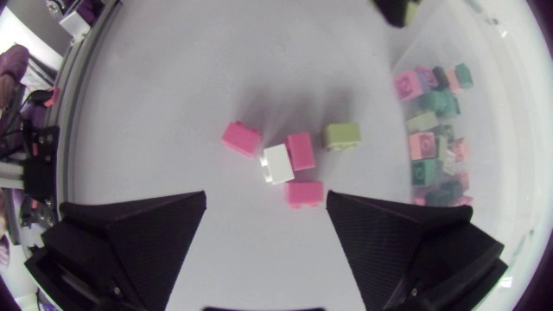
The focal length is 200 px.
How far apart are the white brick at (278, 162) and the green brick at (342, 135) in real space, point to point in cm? Approximately 6.6 cm.
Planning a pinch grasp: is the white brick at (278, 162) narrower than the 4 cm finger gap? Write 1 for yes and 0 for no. 1
